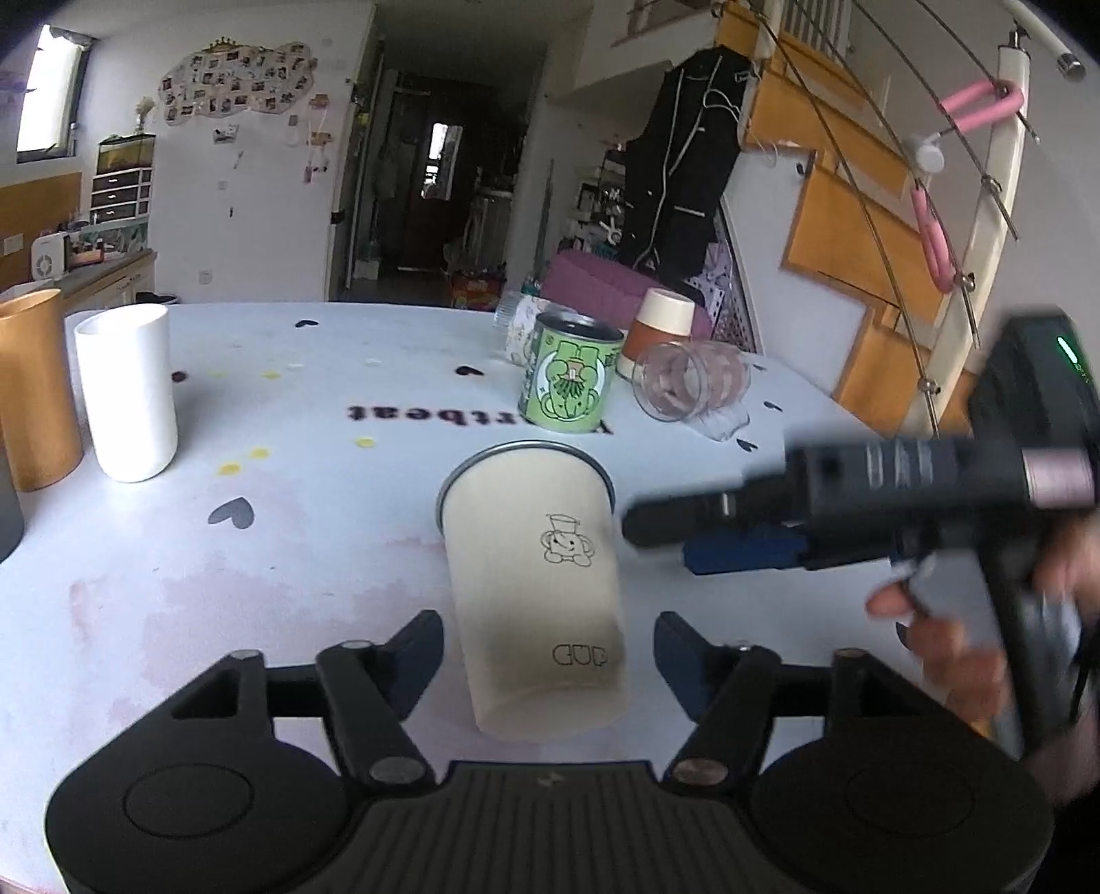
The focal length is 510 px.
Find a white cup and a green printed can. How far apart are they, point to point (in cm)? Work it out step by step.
White cup: at (126, 392), depth ≈ 21.1 cm
Green printed can: at (569, 379), depth ≈ 38.6 cm
Offset in the image plane ≈ 25.5 cm
Depth offset = 38.6 - 21.1 = 17.5 cm
Total distance = sqrt(offset in the image plane^2 + depth offset^2) = sqrt(25.5^2 + 17.5^2) = 30.9 cm
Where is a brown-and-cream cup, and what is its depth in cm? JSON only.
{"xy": [656, 329], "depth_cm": 51.9}
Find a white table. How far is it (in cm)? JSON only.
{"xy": [276, 536], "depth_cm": 24.4}
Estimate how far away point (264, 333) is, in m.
0.478
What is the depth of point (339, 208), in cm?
236.7
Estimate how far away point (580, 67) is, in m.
1.639
